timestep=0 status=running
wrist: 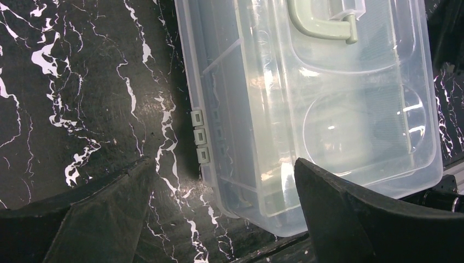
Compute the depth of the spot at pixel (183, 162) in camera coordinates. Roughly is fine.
Approximately 14 inches.
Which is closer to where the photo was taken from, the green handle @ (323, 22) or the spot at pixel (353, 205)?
Closer: the spot at pixel (353, 205)
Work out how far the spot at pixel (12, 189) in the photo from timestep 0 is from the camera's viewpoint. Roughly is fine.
Close to 11 inches.
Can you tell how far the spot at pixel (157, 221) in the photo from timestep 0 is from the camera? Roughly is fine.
About 13 inches.
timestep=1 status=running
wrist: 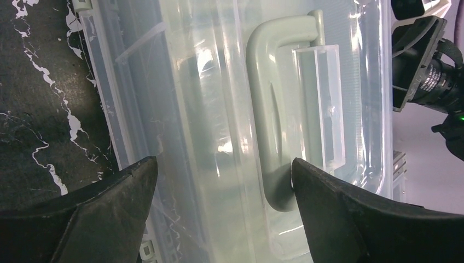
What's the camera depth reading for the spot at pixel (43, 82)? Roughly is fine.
The spot at pixel (43, 82) sits about 9 inches away.
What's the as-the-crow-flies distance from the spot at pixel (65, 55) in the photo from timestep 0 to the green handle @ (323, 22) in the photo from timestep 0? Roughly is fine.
Roughly 12 inches.
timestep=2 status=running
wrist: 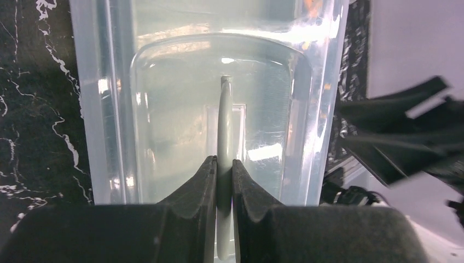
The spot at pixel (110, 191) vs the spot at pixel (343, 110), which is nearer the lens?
Pretty sure it's the spot at pixel (343, 110).
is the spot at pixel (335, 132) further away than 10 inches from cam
Yes
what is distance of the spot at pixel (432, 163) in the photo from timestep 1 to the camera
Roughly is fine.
Depth: 27 inches.
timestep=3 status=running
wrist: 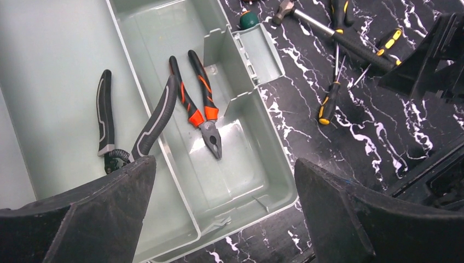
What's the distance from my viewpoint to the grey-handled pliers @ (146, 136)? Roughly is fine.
Depth: 9 inches.
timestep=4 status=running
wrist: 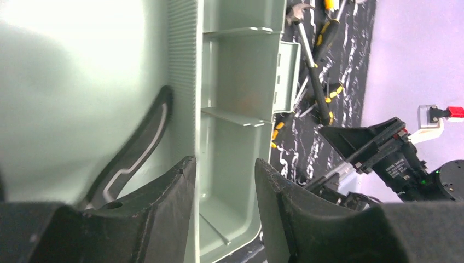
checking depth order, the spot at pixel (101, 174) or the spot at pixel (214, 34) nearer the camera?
The spot at pixel (101, 174) is nearer.
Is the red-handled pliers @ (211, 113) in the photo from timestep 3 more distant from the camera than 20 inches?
No
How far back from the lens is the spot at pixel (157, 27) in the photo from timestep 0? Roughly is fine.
Roughly 14 inches.
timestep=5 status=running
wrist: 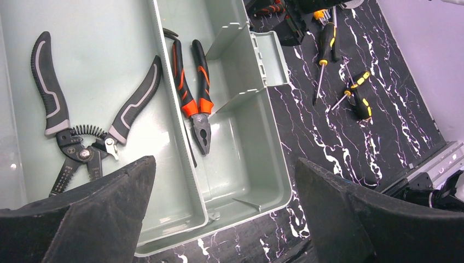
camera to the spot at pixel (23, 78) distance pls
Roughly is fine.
8 inches, roughly.
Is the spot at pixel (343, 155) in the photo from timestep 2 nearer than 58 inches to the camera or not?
Yes
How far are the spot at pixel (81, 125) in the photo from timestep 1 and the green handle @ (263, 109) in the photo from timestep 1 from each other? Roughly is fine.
The distance is about 9 inches.
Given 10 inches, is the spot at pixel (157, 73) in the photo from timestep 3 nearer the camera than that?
No
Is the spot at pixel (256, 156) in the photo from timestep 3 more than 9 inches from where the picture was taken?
Yes
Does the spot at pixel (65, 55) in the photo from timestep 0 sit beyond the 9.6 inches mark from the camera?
Yes
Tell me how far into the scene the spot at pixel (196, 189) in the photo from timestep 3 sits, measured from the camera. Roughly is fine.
About 16 inches.
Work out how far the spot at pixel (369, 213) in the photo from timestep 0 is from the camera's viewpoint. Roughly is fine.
I'd estimate 3 inches.
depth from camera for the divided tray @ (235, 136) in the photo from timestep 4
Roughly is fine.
The divided tray @ (235, 136) in the photo from timestep 4 sits about 13 inches away.
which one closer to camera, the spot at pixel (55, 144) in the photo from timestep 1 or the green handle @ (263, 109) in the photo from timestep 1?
I'd say the green handle @ (263, 109) in the photo from timestep 1.
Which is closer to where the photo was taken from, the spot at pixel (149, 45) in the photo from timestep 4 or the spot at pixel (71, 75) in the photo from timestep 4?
It's the spot at pixel (71, 75) in the photo from timestep 4.
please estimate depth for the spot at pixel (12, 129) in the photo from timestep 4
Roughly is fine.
The spot at pixel (12, 129) in the photo from timestep 4 sits about 5 inches away.
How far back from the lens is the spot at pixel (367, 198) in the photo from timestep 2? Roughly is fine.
It's about 23 inches away.
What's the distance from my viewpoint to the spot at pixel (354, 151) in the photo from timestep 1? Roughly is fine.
Around 7 inches.
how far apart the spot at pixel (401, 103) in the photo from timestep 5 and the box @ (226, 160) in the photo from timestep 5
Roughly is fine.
~20 inches
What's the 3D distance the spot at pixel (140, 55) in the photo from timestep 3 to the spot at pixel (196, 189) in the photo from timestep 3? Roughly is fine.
About 10 inches, straight-line.
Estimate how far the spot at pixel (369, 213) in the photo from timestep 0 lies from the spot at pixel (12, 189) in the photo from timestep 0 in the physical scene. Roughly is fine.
15 inches
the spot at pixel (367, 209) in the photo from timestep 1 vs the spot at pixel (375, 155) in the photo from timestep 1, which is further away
That's the spot at pixel (375, 155) in the photo from timestep 1.
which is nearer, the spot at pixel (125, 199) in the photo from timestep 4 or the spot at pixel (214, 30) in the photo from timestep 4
Going with the spot at pixel (125, 199) in the photo from timestep 4.
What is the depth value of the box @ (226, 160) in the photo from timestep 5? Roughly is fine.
The depth is 16 inches.
